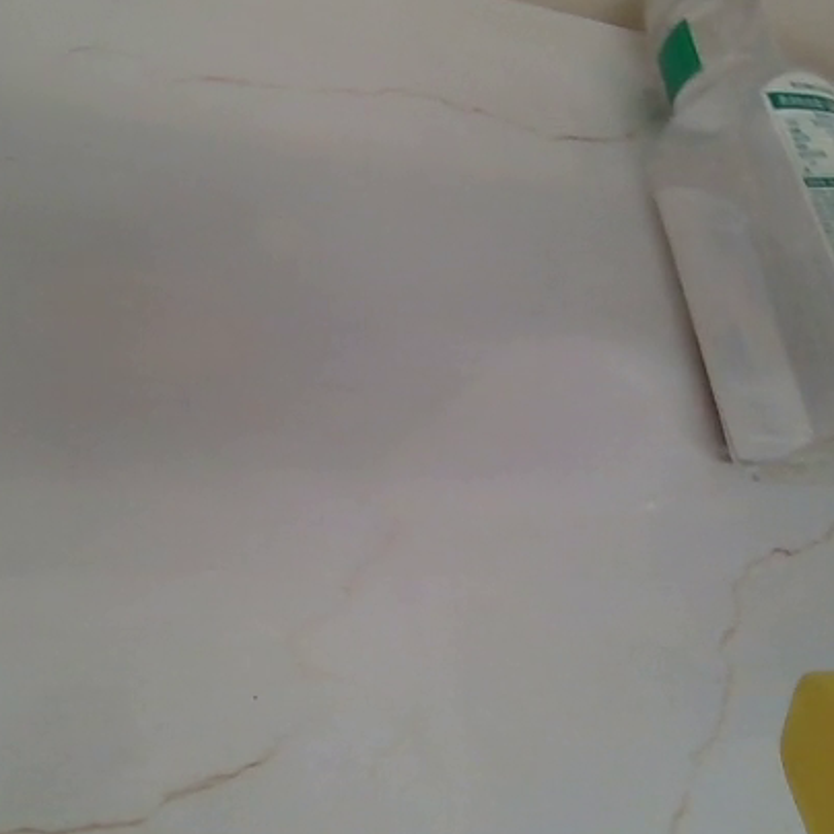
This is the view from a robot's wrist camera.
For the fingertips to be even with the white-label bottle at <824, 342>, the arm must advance 15.4 cm.
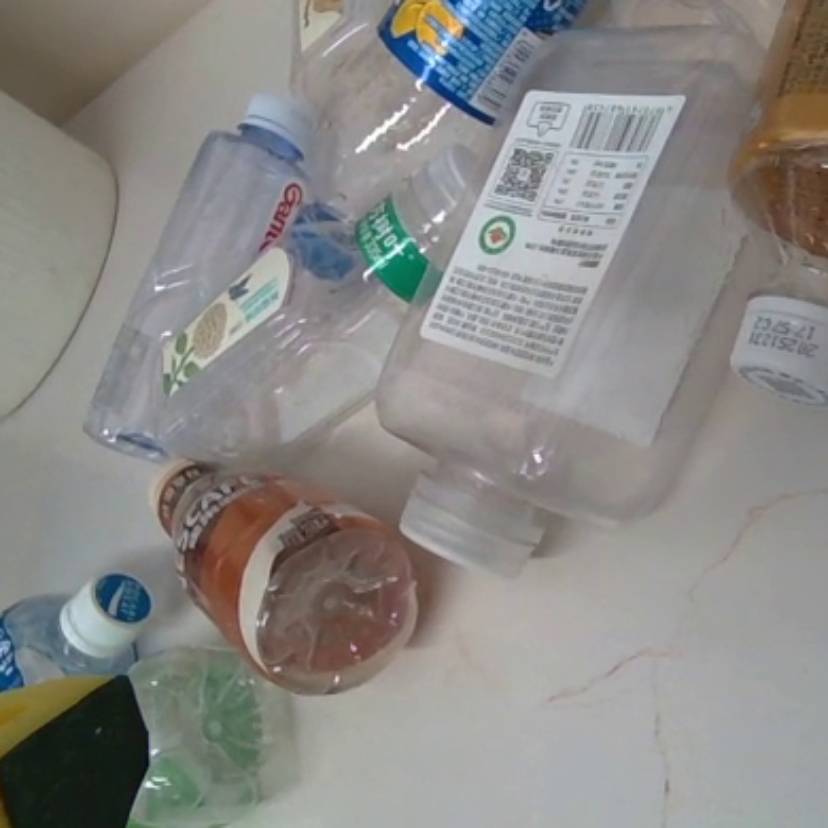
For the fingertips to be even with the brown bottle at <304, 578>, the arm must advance 12.8 cm.
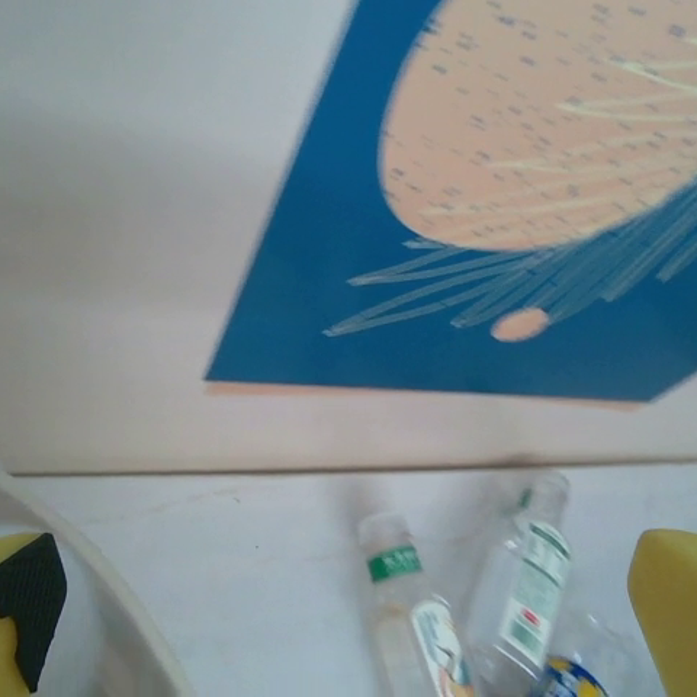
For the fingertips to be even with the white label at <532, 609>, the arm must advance 23.2 cm.
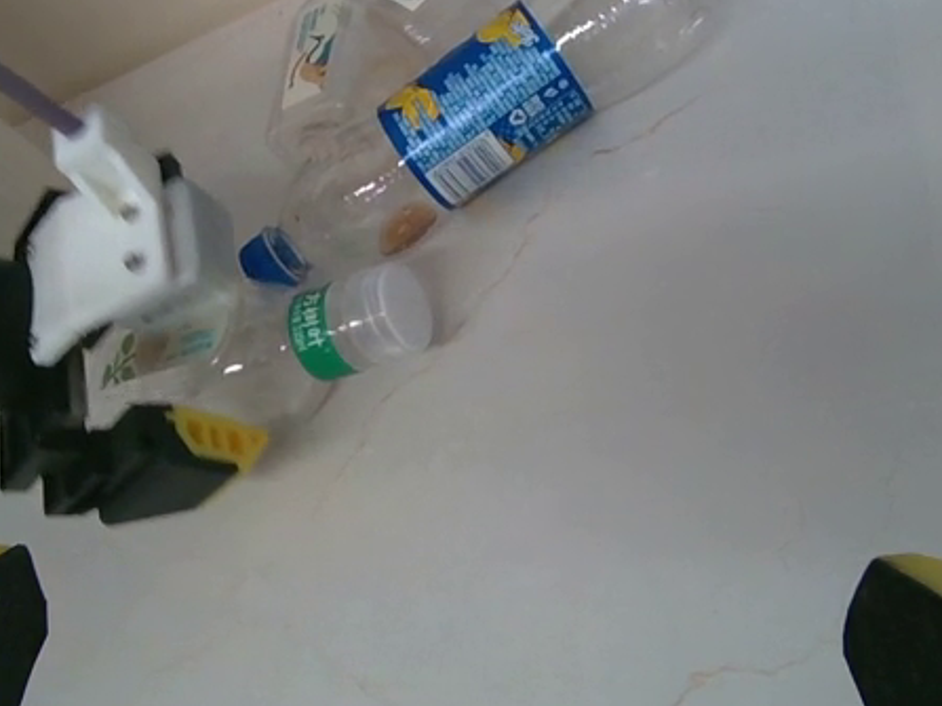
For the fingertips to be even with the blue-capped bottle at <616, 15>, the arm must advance 28.3 cm.
